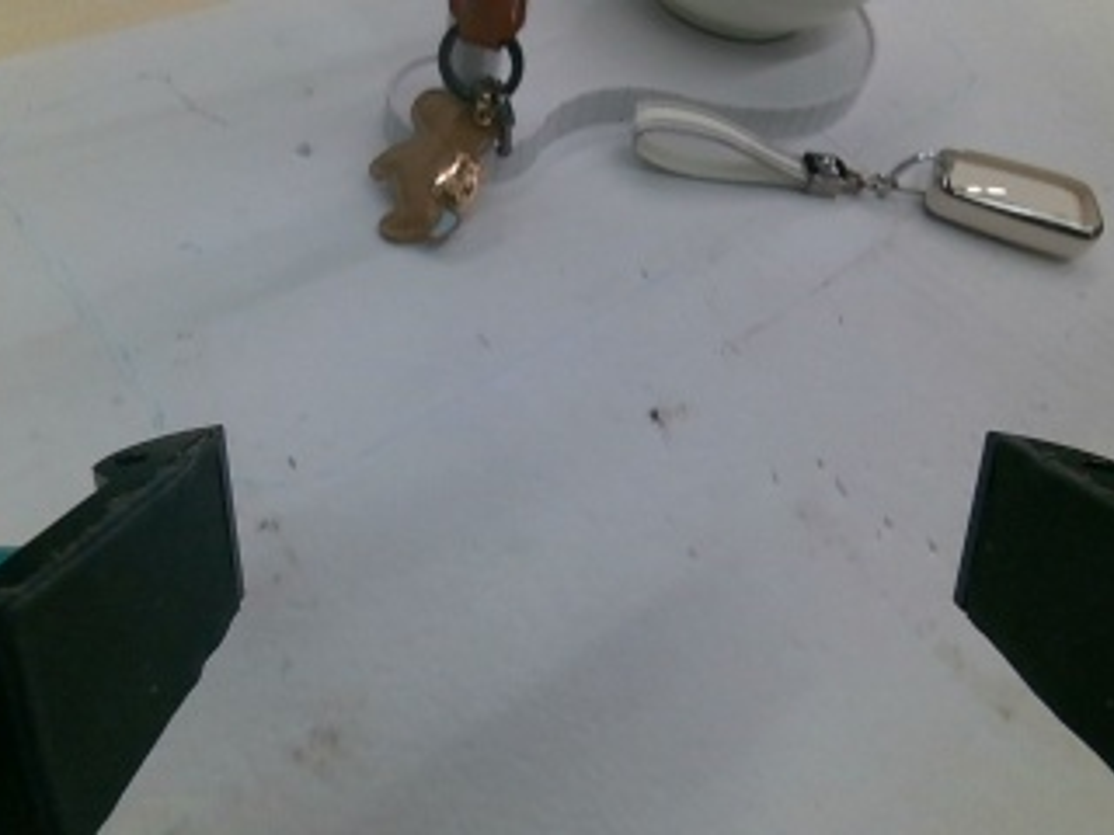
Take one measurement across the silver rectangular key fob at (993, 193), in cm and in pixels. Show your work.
True size ≈ 6.7 cm
Endpoints: (935, 174), (1100, 229)
Size in pixels = √((1100 − 935)² + (229 − 174)²) = 174 px
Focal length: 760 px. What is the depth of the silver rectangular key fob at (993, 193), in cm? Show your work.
Distance = focal length × true size / size in pixels = 760 × 6.7 / 174 = 29.3 cm
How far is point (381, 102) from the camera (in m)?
0.28
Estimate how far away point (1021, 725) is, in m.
0.19
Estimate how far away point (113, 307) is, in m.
0.22
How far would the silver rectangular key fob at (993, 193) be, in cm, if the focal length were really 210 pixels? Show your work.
Distance = focal length × true size / size in pixels = 210 × 6.7 / 174 = 8.1 cm
